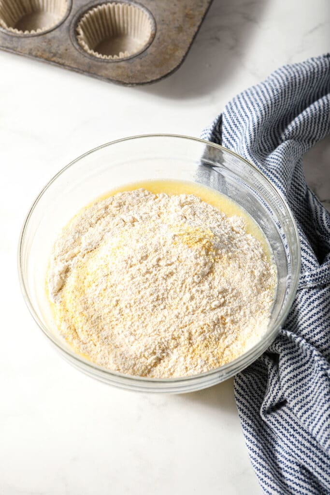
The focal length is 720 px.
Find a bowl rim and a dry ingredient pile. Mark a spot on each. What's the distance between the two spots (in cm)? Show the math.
Bowl rim: pixel (169, 380), depth: about 52.9 cm
Dry ingredient pile: pixel (160, 285), depth: about 57.7 cm
Offset in the image plane: about 6.8 cm
Depth offset = 57.7 - 52.9 = 4.8 cm
Distance = sqrt(offset in the image plane^2 + depth offset^2) = sqrt(6.8^2 + 4.8^2) = 8.3 cm
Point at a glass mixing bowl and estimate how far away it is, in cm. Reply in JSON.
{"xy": [145, 168], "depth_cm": 67.6}
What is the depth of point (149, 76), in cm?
72.8
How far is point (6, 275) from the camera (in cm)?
65.6
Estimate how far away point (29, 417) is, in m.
0.61
